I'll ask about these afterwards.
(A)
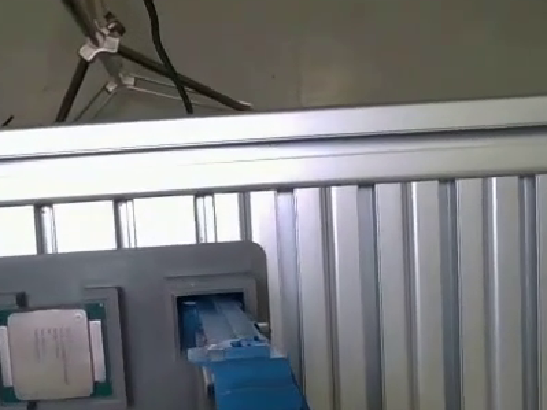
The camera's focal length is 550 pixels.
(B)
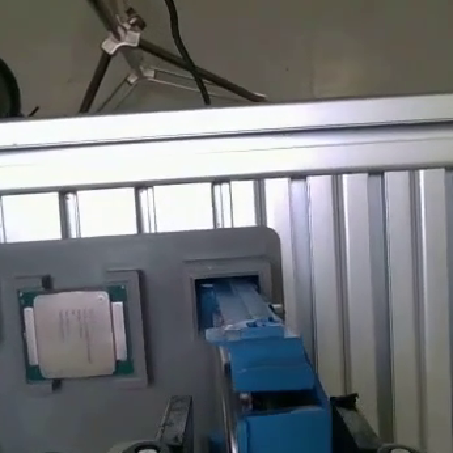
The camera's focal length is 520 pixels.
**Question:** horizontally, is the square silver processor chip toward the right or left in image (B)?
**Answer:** left

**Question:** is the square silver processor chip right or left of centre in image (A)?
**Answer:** left

